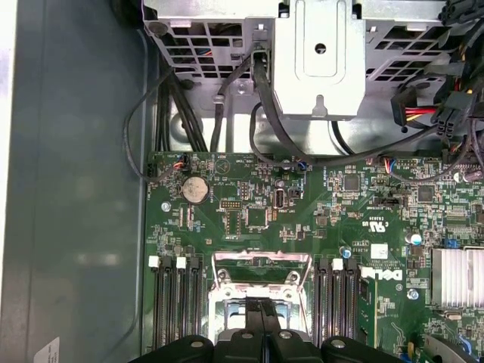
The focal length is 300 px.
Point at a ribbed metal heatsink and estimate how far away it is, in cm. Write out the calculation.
Position in the image: (457, 268)
Endpoints: (457, 249), (457, 306)
Size in pixels = 306 - 249 = 57 px
Physical size ~ 4.2 cm
Depth = focal length * physical size / size in pixels = 300 * 4.2 / 57 = 22.1 cm
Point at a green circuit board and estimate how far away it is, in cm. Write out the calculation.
Position in the image: (231, 204)
Endpoints: (145, 250), (431, 261)
Size in pixels = sqrt((431 - 145)**2 + (261 - 250)**2) = 286 px
Physical size ~ 22.5 cm
Depth = focal length * physical size / size in pixels = 300 * 22.5 / 286 = 23.6 cm
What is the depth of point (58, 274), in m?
0.134
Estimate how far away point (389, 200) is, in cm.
22.7
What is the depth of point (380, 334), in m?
0.230
